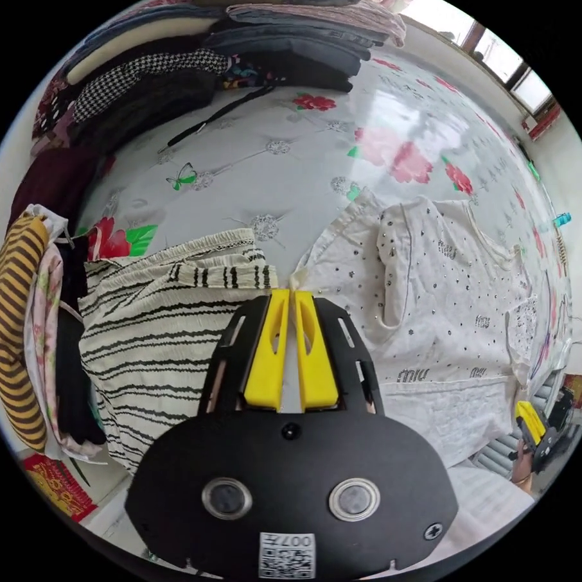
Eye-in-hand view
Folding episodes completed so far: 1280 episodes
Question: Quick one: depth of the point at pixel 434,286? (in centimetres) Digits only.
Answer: 18.0

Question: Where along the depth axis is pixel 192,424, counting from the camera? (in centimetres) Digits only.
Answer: 4.6

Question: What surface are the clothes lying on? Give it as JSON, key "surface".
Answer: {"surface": "light grey surface with a red flower pattern"}

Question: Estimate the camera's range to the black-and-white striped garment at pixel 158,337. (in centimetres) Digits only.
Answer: 16.2

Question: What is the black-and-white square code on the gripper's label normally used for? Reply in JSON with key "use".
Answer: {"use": "scanning to read an ID or other stored data"}

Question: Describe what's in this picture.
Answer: A black gripper with yellow fingers is held over a striped garment and a white printed garment, with more folded clothes stacked around them.

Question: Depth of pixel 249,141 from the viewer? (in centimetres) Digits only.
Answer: 21.2

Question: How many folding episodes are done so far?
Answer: 1280 episodes have been completed so far.

